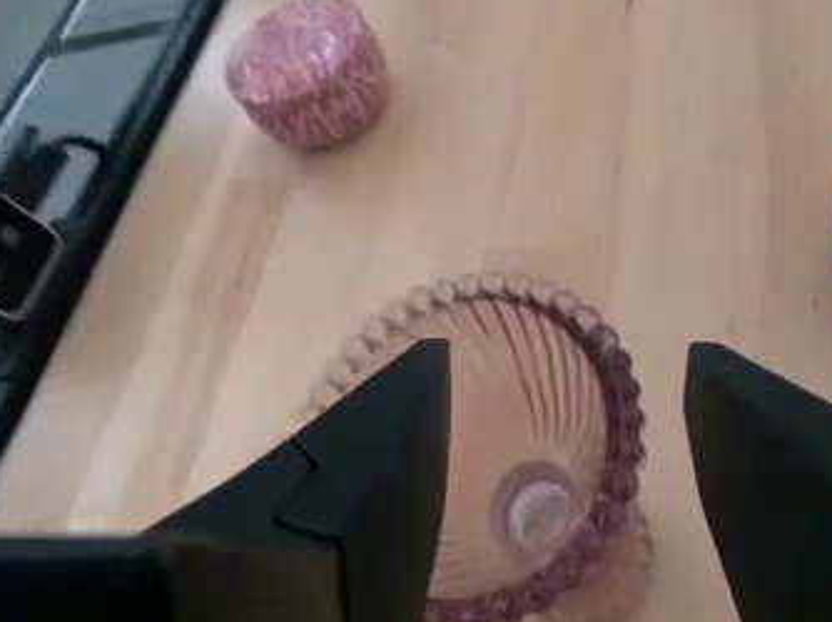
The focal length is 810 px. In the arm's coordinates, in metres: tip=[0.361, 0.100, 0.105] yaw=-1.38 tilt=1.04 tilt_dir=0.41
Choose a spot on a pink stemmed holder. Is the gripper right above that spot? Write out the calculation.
Pink stemmed holder: at (541, 468)
Spot straight below the gripper: (634, 463)
Error right in the picture ≈ -0.022 m
Error up in the picture ≈ 0.008 m
Picture right, in the arm's axes = (cos(yaw), sin(yaw)) = (cos(-1.38), sin(-1.38)) = (0.190, -0.982)
Picture up, in the arm's axes = (-sin(yaw), cos(yaw)) = (0.982, 0.190)
Move = error right × picture right + error up × picture up = -0.022 × (0.190, -0.982) + 0.008 × (0.982, 0.190) = (0.004, 0.023) m
Target = tip + move = (0.361, 0.100) + (0.004, 0.023) = (0.365, 0.123) m
Distance to move = √(0.004² + 0.023²) = 0.023 m
Lined up (within 0.02 m)? 0.023 ≥ 0.02, so no
